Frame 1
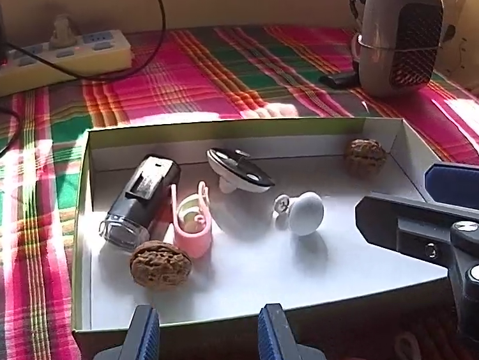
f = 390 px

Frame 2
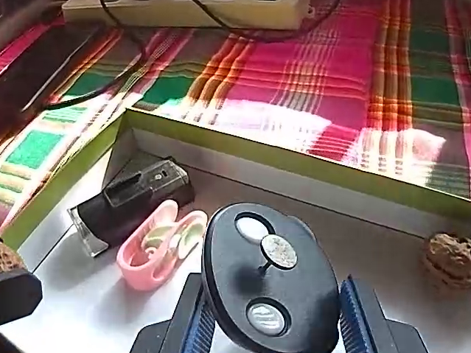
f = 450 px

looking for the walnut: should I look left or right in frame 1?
left

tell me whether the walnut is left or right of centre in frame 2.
right

